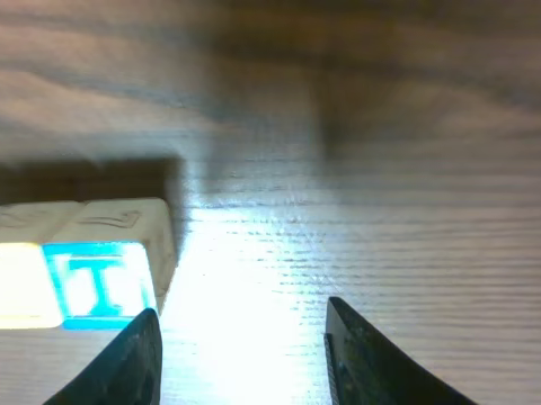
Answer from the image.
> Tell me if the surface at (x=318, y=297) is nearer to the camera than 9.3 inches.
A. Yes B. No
A
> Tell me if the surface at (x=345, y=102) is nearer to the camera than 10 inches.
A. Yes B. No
A
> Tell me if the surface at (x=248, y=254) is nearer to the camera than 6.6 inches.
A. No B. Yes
B
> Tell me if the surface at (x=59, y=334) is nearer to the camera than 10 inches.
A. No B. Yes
B
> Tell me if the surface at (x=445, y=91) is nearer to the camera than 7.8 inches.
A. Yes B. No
A
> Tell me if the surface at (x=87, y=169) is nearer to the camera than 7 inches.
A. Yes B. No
A
